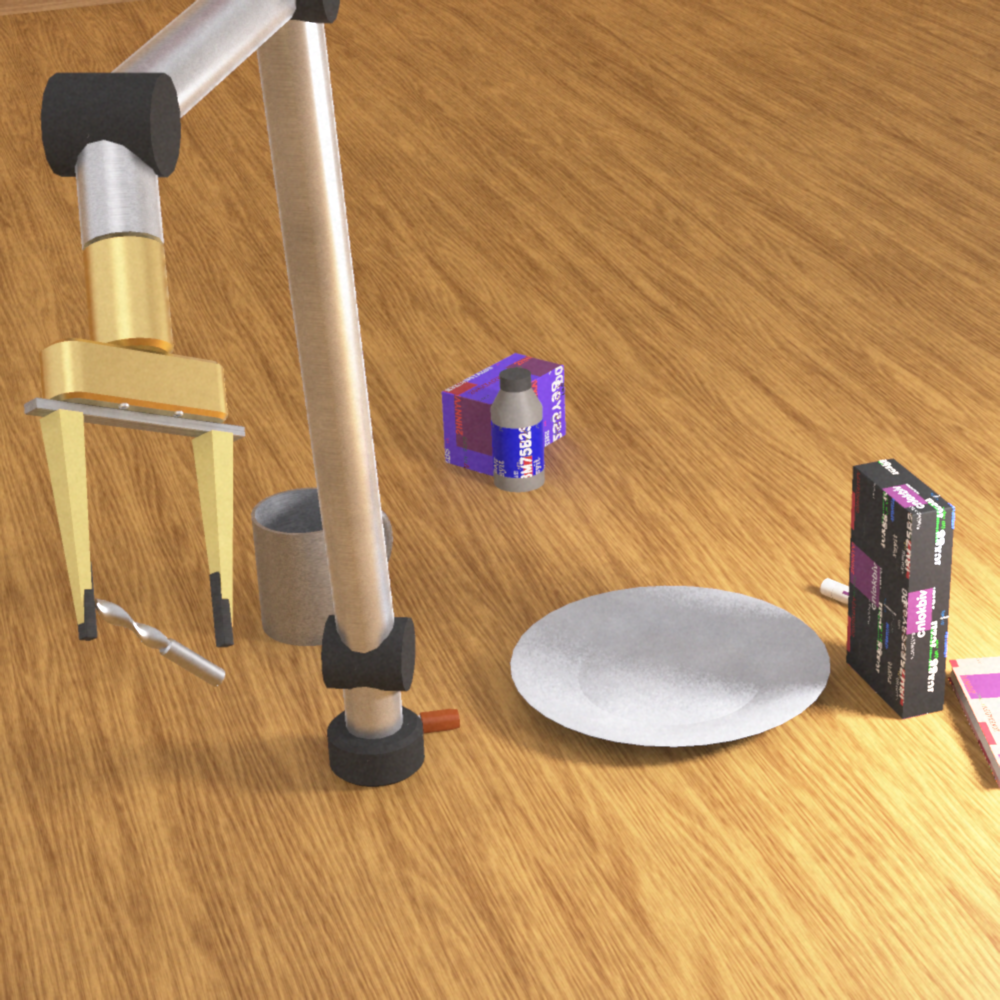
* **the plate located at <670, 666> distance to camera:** 1.75 meters.
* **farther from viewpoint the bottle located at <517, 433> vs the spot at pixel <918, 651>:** The bottle located at <517, 433>.
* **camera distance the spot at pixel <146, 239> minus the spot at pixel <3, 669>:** -0.67 meters.
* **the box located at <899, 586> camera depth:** 1.63 meters.
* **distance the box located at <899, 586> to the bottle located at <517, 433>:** 0.51 meters.
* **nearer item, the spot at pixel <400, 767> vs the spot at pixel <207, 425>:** The spot at pixel <207, 425>.
